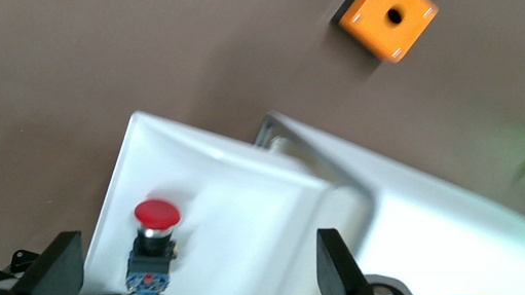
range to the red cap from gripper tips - 0.198 m
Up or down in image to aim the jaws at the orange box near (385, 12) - up
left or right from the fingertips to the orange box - right
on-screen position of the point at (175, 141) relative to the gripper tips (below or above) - above
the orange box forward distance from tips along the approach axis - 0.295 m
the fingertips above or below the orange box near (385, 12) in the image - below
